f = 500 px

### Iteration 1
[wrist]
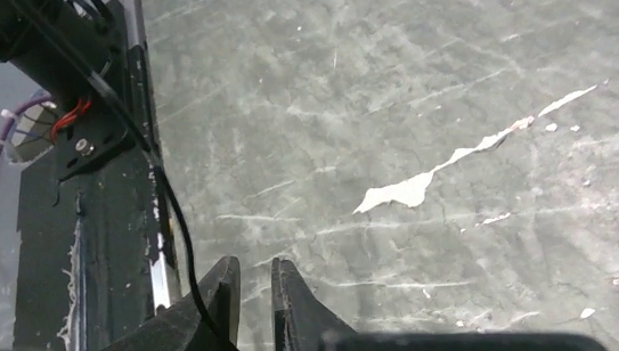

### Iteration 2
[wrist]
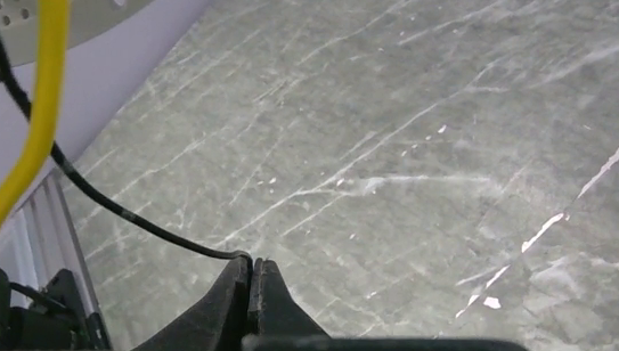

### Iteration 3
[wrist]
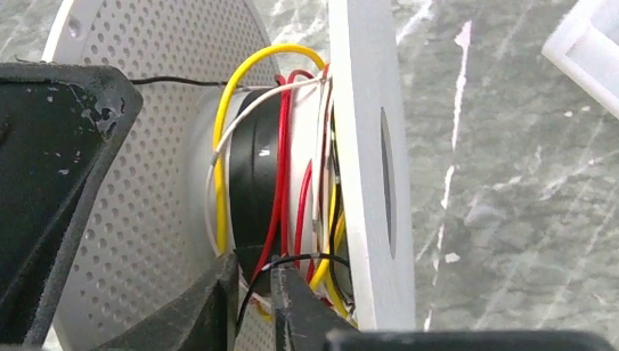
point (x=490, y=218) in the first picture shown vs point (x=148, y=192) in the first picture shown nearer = point (x=490, y=218) in the first picture shown
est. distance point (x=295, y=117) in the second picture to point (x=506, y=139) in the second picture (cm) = 18.5
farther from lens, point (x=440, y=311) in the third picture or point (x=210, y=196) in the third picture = point (x=440, y=311) in the third picture
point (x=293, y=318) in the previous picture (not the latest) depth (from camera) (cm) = 9.5
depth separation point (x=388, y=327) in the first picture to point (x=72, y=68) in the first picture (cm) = 16.3
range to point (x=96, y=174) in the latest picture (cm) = 10.7
